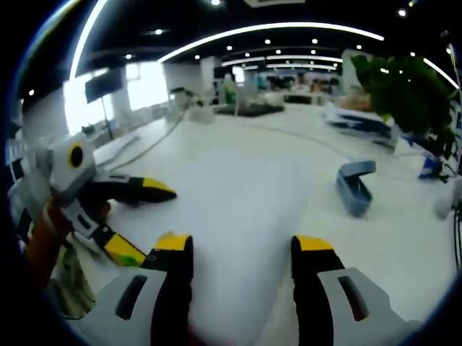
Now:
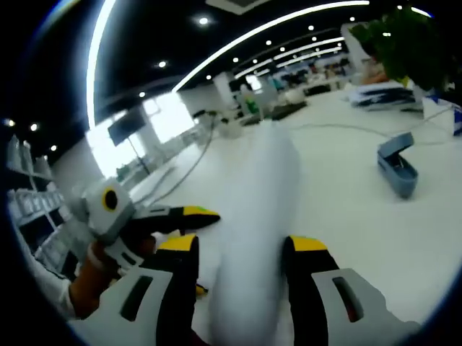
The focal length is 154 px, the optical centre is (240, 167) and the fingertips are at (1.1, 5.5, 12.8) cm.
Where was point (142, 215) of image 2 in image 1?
[102, 179]
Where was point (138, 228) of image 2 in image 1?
[95, 192]
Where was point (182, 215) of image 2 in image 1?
[141, 186]
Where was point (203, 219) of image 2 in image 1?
[160, 194]
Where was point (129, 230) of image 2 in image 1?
[86, 192]
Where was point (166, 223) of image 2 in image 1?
[123, 191]
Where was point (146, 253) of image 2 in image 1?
[102, 220]
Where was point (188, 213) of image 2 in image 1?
[147, 185]
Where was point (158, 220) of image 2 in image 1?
[116, 187]
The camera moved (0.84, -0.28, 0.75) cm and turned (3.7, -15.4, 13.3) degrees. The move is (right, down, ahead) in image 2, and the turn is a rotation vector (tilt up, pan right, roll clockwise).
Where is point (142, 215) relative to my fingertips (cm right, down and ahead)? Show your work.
In image 1: (102, 179)
Lens distortion: too large to triangulate
Estimated depth ≈ 17.6 cm
Right of the camera ≈ -13.8 cm
Down from the camera ≈ 6.8 cm
From the fingertips = (right, down, depth) - fingertips = (-13.8, 6.8, 17.6) - (1.1, 5.5, 12.8) = (-14.9, 1.3, 4.8) cm
Would closing now pinch that exact spot? no
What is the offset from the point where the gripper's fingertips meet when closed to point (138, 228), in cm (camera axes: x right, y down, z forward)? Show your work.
In image 1: (95, 192)
Lens distortion: too large to triangulate
Estimated depth ≈ 17.3 cm
Right of the camera ≈ -14.8 cm
Down from the camera ≈ 8.9 cm
From the fingertips = (right, down, depth) - fingertips = (-14.8, 8.9, 17.3) - (1.1, 5.5, 12.8) = (-15.9, 3.4, 4.5) cm
Would closing now pinch that exact spot? no
